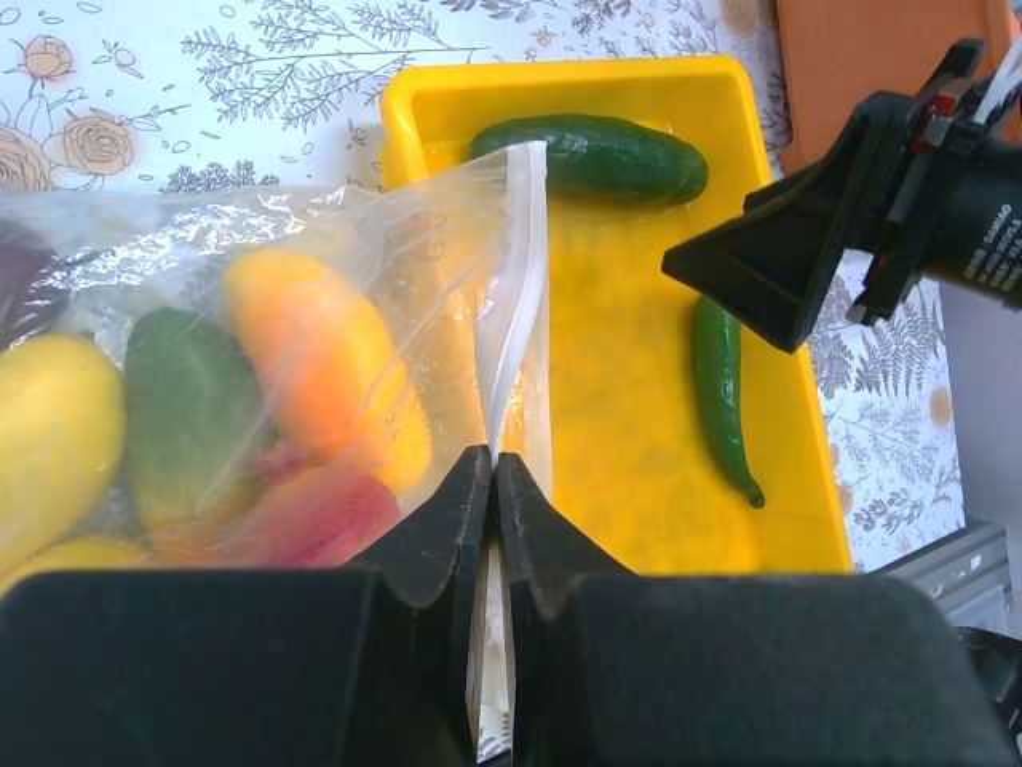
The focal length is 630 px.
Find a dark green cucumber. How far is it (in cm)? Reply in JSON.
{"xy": [609, 158], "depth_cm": 36.0}
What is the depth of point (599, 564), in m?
0.083
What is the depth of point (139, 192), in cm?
28.4
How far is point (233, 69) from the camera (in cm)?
30.4
